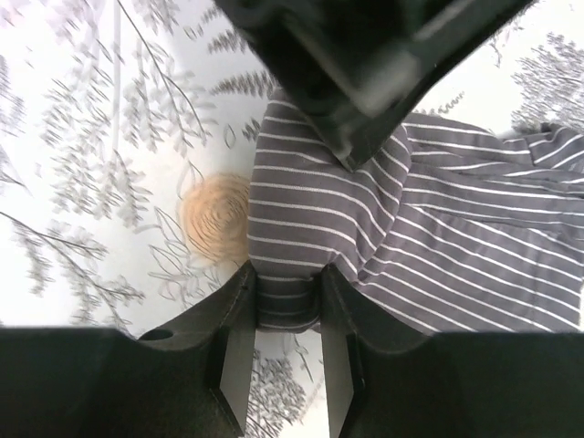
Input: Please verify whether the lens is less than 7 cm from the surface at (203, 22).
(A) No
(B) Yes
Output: A
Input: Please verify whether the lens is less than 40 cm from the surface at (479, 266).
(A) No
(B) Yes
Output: B
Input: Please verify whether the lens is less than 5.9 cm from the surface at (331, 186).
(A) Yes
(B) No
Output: B
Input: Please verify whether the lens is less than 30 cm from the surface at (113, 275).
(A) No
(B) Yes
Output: B
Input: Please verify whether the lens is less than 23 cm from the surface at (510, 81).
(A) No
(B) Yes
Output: B
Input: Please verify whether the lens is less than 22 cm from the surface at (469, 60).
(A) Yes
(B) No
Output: A
